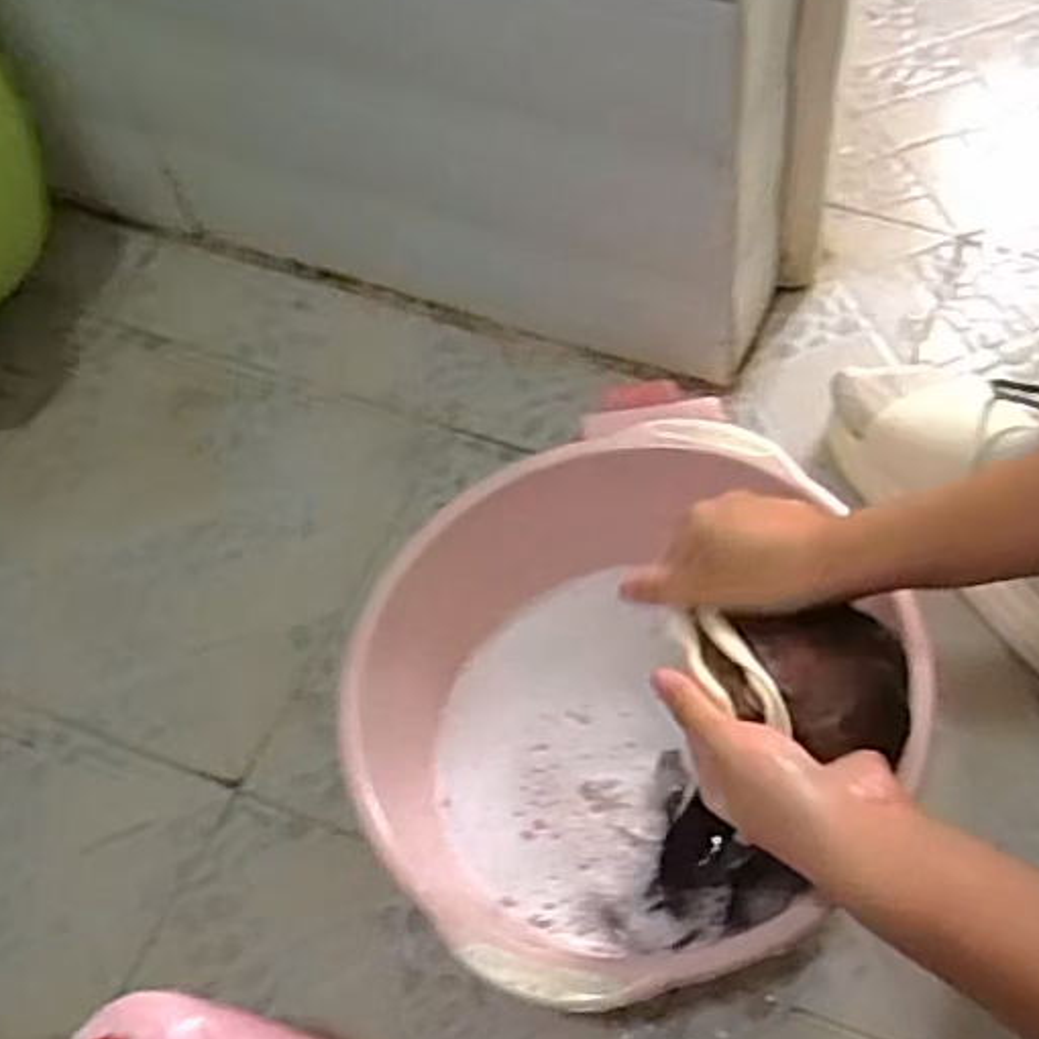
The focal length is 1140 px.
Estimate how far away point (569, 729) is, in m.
0.59
